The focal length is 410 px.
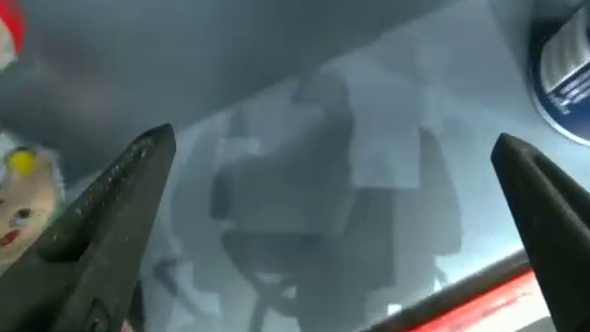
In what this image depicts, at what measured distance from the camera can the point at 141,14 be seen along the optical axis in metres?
0.233

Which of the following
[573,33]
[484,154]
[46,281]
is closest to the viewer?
[46,281]

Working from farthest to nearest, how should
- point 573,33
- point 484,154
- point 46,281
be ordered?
point 484,154 → point 573,33 → point 46,281

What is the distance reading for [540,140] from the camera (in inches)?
7.55

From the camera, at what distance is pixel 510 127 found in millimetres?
195

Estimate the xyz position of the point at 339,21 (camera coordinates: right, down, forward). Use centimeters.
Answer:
(2.4, -7.7, 21.8)

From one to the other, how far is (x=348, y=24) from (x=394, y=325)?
152mm

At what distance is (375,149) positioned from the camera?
199mm

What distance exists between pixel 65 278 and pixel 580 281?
0.333ft

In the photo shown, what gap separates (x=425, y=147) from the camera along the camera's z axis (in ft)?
0.646

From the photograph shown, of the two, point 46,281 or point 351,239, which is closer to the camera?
point 46,281

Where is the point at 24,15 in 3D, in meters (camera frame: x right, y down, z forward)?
(-0.161, -0.090, 0.242)

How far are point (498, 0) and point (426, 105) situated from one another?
7.1 centimetres

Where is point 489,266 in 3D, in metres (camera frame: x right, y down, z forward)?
(0.088, 0.046, 0.182)

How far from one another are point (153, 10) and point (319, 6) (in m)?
0.095

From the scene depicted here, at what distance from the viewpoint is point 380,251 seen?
0.616 feet

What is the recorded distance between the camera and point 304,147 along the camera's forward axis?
0.204 meters

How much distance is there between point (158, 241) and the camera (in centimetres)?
20.1

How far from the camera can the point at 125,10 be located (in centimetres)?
23.5

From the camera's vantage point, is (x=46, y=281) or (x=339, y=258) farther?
(x=339, y=258)

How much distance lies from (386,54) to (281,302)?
13.4 centimetres

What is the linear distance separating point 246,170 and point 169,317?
78 mm
